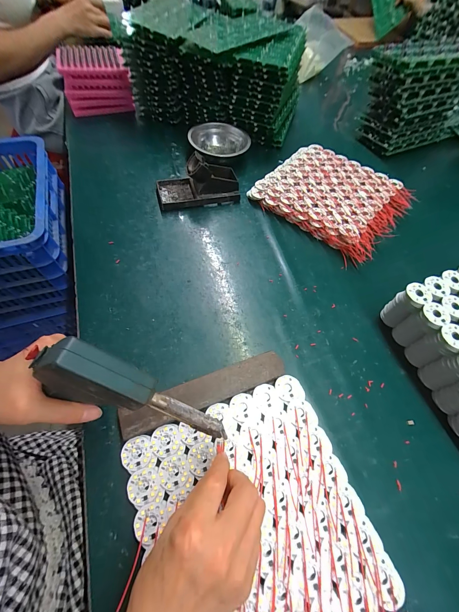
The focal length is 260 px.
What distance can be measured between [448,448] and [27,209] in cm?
95.4

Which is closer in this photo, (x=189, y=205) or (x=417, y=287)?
(x=417, y=287)

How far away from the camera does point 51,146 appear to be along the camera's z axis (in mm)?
835

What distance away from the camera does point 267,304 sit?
0.389 metres

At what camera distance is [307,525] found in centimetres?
25.4

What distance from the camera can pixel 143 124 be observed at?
60.6 cm

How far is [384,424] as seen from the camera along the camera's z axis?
318 millimetres

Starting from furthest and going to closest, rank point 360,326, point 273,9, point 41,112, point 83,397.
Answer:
point 273,9 → point 41,112 → point 360,326 → point 83,397

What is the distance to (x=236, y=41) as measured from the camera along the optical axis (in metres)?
0.508

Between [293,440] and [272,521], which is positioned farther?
[293,440]

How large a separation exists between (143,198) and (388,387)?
49.6cm

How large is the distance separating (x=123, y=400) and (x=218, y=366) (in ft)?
0.480

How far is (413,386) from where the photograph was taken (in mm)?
346

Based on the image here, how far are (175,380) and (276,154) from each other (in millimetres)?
538

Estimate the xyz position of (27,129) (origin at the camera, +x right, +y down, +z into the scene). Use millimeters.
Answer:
(-621, -544, 785)

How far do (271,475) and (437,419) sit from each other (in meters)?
0.232

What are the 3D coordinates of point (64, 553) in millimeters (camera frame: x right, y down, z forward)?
(-174, 261, 269)

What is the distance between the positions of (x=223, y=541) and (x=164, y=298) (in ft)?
0.919

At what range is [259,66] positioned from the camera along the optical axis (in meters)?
0.492

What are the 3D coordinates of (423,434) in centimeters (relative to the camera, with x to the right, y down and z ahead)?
(24.1, 15.9, 31.7)

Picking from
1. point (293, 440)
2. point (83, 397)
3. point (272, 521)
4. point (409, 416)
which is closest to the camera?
point (83, 397)

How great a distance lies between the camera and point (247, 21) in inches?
20.93

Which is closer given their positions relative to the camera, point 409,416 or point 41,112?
point 409,416
